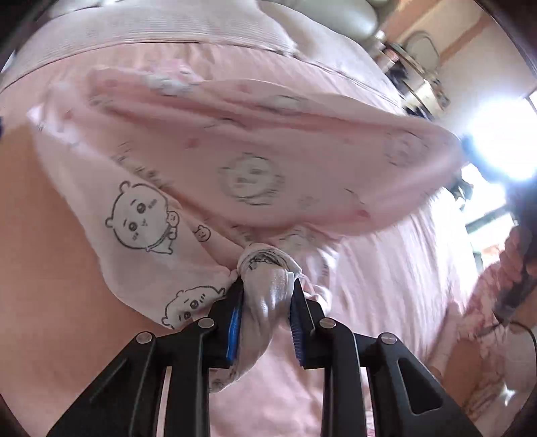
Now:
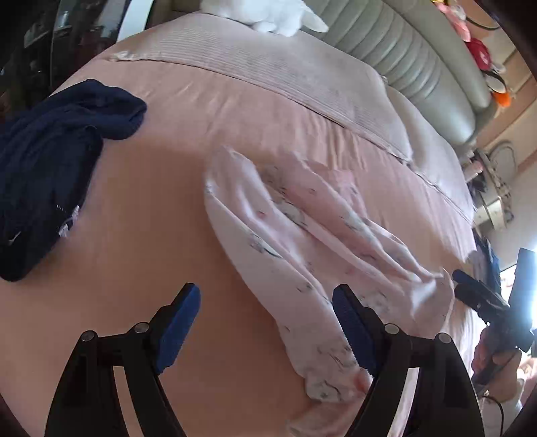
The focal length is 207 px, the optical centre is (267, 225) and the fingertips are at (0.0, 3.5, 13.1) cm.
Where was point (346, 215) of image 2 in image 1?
[166, 86]
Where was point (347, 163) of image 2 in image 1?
[204, 67]
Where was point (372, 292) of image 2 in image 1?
[238, 158]
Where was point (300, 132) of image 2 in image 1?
[140, 62]
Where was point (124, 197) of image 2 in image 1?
out of view
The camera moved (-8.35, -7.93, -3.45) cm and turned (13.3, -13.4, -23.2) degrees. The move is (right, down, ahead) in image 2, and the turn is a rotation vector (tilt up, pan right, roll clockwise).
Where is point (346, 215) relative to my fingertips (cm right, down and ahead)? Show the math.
Match in image 1: (166, 86)
Lens distortion: too large to triangulate
Estimated depth ≈ 19.0 cm
Right of the camera ≈ 7.7 cm
Down from the camera ≈ -1.0 cm
Offset = (right, down, depth) - fingertips = (7.7, -1.0, 19.0) - (0.0, 3.5, 13.1) = (7.7, -4.5, 5.9) cm
Between the fingers? no
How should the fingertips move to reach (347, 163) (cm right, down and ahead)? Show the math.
Match in image 1: (204, 67)
Lens distortion: too large to triangulate
Estimated depth ≈ 29.6 cm
Right of the camera ≈ 12.6 cm
Down from the camera ≈ -9.8 cm
Offset = (right, down, depth) - fingertips = (12.6, -9.8, 29.6) - (0.0, 3.5, 13.1) = (12.6, -13.3, 16.5) cm
Between the fingers? no
